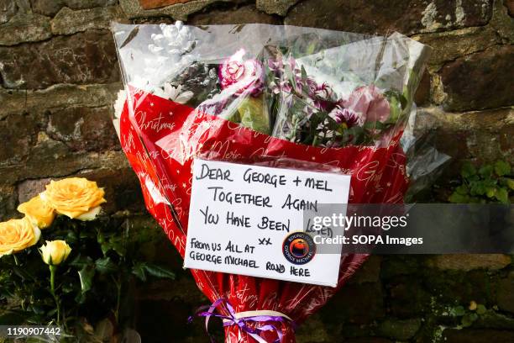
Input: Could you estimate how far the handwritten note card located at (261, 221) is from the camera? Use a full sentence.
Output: The distance between the lens and the handwritten note card located at (261, 221) is 78.6 centimetres.
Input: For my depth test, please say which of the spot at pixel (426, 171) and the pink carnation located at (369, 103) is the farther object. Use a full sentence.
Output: Of the spot at pixel (426, 171) and the pink carnation located at (369, 103), the one sitting further away is the spot at pixel (426, 171).
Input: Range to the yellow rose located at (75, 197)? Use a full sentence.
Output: The yellow rose located at (75, 197) is at a depth of 88.2 centimetres.
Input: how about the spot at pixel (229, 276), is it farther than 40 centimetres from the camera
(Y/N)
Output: Y.
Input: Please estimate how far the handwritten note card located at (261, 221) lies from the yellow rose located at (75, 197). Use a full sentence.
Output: Going straight from the handwritten note card located at (261, 221) to the yellow rose located at (75, 197) covers 22.7 centimetres.
